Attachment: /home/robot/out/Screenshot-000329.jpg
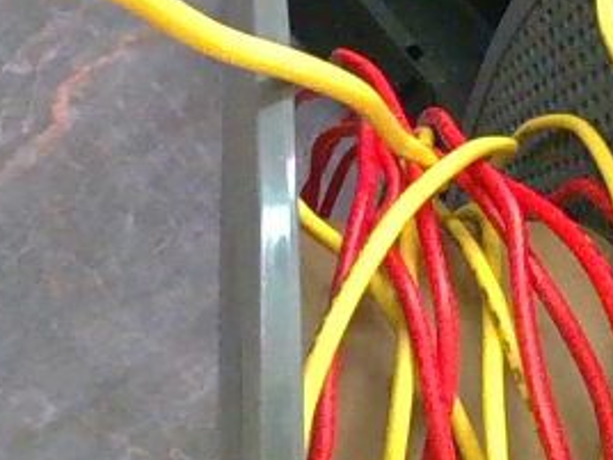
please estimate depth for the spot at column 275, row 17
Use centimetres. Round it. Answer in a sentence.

The distance between the camera and the spot at column 275, row 17 comes out to 8 centimeters.

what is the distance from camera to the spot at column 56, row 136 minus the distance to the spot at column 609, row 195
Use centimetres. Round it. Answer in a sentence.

Compared with the spot at column 609, row 195, the spot at column 56, row 136 is farther from the lens by 27 centimeters.

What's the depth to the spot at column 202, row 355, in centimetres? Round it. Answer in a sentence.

Measured from the camera, the spot at column 202, row 355 is 39 centimeters away.

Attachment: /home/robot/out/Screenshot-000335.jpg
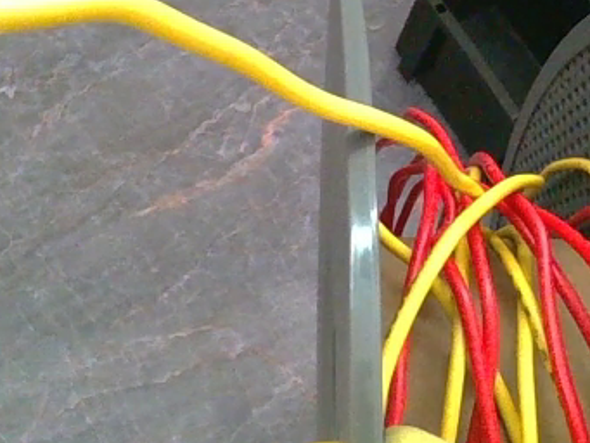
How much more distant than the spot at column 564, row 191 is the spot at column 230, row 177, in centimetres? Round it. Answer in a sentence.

The camera's distance to the spot at column 230, row 177 is greater than its distance to the spot at column 564, row 191 by 28 centimeters.

